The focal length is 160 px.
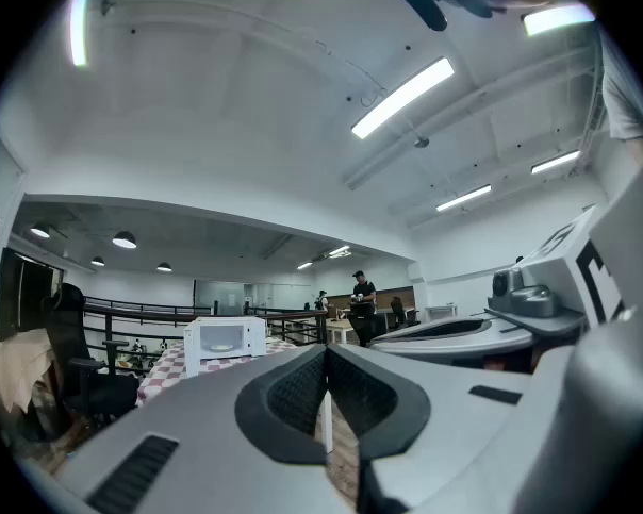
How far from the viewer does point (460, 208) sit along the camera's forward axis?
3279 mm

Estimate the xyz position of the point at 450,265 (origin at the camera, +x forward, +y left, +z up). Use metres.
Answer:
(3.790, -3.616, -0.206)

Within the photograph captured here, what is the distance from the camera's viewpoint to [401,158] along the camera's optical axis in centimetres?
260.4

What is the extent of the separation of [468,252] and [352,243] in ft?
11.173

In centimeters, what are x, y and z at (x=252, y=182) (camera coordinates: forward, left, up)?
(206.7, 96.4, 106.0)

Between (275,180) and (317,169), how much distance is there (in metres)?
0.999

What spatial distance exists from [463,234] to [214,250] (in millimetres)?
8204

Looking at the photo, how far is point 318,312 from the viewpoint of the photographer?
2.185 m

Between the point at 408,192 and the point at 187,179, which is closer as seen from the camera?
the point at 187,179

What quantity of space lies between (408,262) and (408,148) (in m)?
3.209

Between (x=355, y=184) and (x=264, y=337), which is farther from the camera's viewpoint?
(x=355, y=184)

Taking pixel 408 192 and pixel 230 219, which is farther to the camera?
pixel 408 192

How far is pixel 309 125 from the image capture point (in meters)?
2.135

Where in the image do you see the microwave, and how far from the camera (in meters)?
(225, 340), 1.038 meters

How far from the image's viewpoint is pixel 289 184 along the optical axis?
7.964ft

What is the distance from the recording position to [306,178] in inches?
105.36

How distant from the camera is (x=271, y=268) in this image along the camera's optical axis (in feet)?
19.948

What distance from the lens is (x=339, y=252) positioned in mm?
5531
